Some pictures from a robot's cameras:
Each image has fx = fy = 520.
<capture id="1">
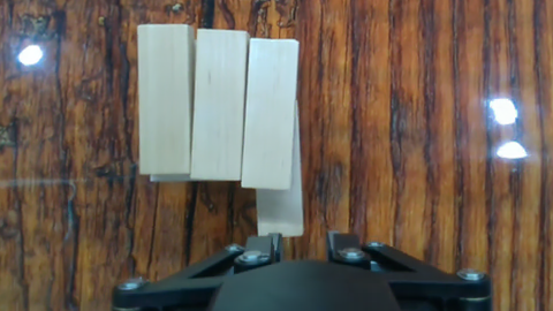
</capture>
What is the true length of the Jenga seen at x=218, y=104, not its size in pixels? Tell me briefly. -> I'd guess 7.4 centimeters.
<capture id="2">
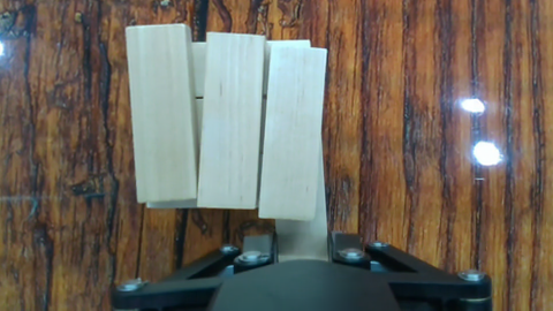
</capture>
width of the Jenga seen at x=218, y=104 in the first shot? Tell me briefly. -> roughly 2.5 centimeters
